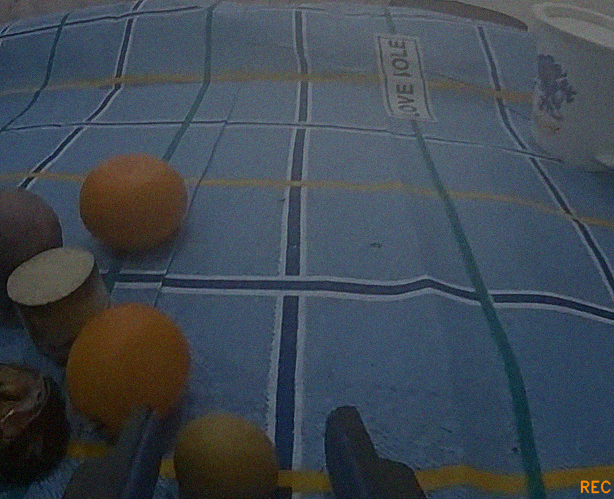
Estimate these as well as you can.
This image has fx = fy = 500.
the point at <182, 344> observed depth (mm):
139
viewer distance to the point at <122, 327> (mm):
133
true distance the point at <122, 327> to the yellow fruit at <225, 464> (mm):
50
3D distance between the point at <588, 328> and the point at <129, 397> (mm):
174
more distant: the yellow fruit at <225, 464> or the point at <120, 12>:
point at <120, 12>
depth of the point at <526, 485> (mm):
122
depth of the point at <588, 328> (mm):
179
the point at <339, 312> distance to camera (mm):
178
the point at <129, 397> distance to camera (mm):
124
